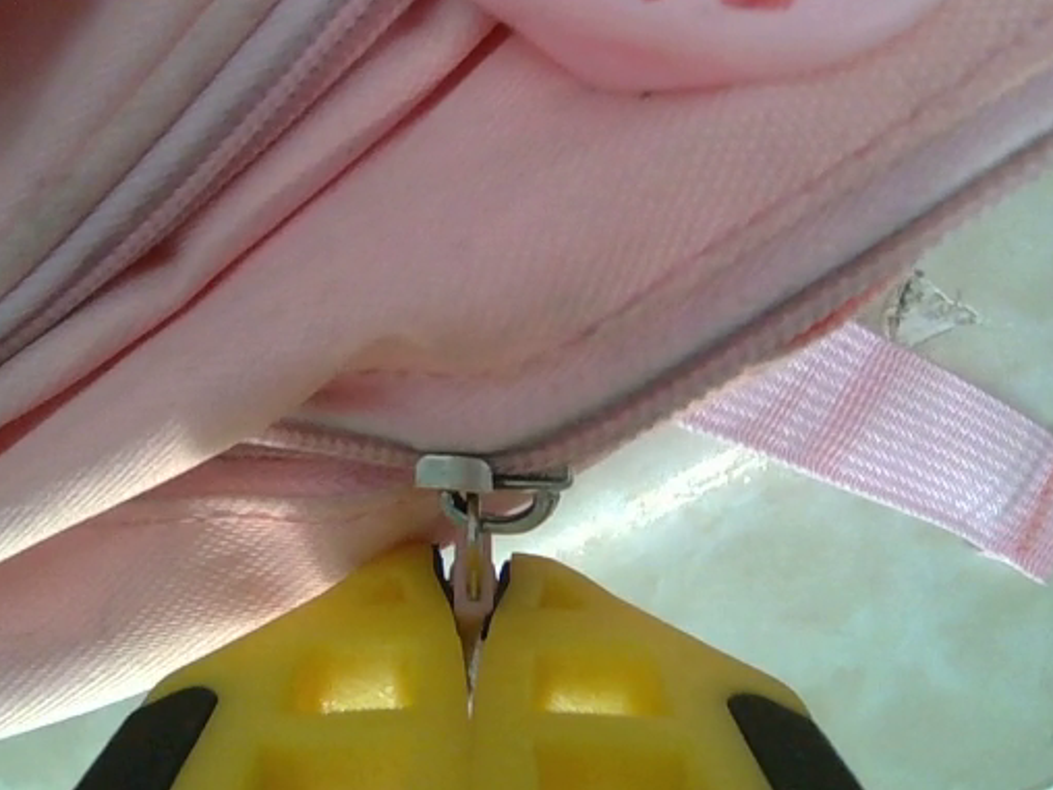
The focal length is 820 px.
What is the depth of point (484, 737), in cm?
5.9
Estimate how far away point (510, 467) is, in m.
0.088
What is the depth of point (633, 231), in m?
0.077
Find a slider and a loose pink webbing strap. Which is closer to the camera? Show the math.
Slider: pixel (484, 475), depth ≈ 8.8 cm
Loose pink webbing strap: pixel (904, 448), depth ≈ 15.8 cm
Compare the depths: 8.8 < 15.8
Closer: slider
